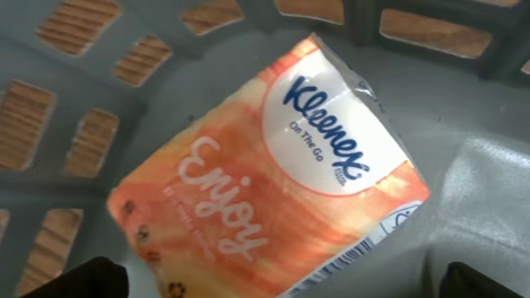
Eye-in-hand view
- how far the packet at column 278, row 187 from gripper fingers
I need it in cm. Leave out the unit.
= 2.4
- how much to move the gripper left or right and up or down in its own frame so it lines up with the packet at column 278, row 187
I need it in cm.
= left by 0.1, then up by 2.3
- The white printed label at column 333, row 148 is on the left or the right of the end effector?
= right
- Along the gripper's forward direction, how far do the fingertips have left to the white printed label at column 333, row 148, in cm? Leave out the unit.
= 1.1
